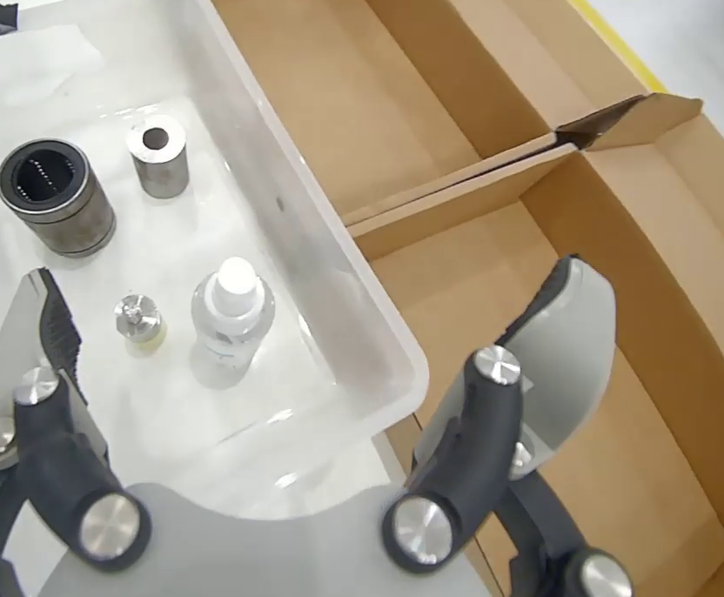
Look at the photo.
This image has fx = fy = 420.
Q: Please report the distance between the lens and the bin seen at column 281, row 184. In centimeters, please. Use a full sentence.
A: The depth of the bin seen at column 281, row 184 is 23.7cm.
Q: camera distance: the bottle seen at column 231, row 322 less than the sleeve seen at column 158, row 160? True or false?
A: True
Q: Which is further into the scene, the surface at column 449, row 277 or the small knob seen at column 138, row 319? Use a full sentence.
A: Of the surface at column 449, row 277 and the small knob seen at column 138, row 319, the more remote from the camera is the surface at column 449, row 277.
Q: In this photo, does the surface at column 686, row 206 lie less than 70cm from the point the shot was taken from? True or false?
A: True
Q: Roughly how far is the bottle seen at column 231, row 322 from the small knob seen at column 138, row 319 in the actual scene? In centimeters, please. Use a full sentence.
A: The estimated distance from the small knob seen at column 138, row 319 to the bottle seen at column 231, row 322 is 8.4cm.
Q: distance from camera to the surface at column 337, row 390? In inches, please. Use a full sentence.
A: The surface at column 337, row 390 lies at roughly 11.2in from the camera.
